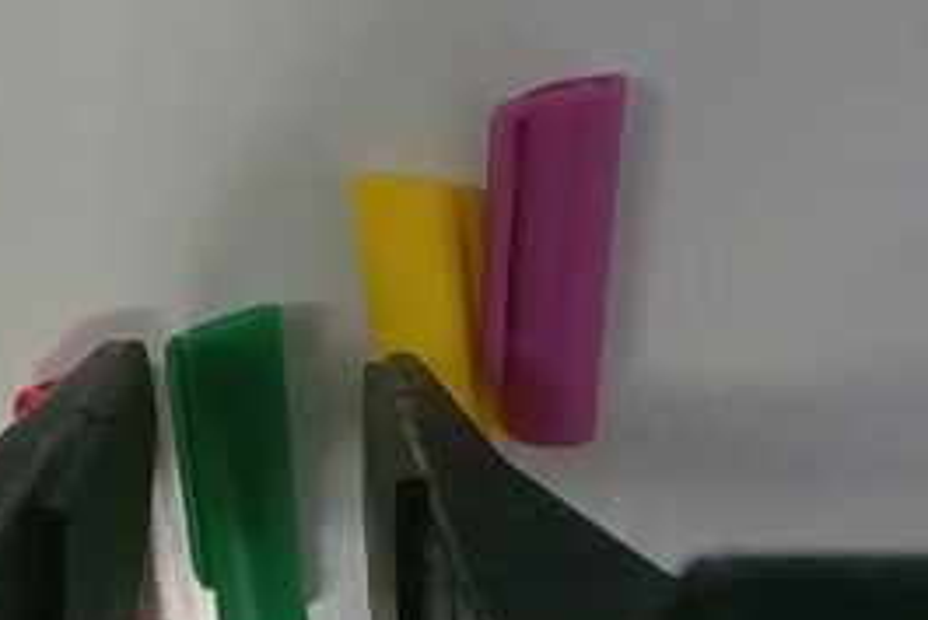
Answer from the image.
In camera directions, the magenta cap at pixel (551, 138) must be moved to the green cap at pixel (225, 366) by 0.036 metres to the left, 0.026 metres down and 0.009 metres forward.
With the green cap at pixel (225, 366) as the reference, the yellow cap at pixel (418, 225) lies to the right in the picture.
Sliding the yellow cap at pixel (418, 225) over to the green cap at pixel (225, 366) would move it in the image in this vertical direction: down.
